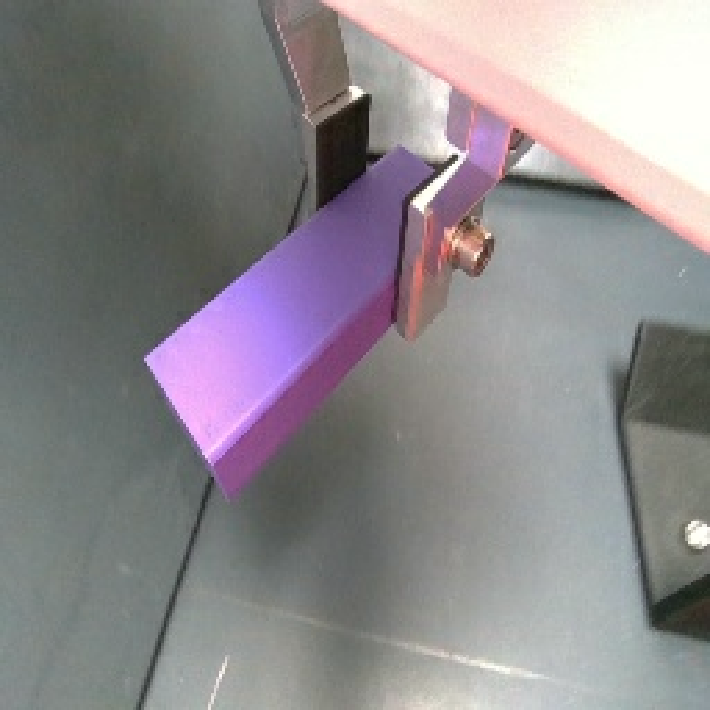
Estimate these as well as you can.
- How much distance separates the camera from the spot at pixel column 309, row 253? In millimeters, please. Digits only.
= 151
- What is the direct line distance between the spot at pixel column 142, row 23 and the spot at pixel column 375, row 384? In millimeters, please. Digits only.
= 192
- Is the spot at pixel column 95, row 137 set back farther from the camera than the spot at pixel column 375, row 384?
= No.
- Depth ordering question: the spot at pixel column 212, row 459 in front of the spot at pixel column 159, row 400 relative to the camera?
= Yes.
- The spot at pixel column 56, row 669 and the spot at pixel column 95, row 137: distance? In millimeters, please. Digits only.
= 166
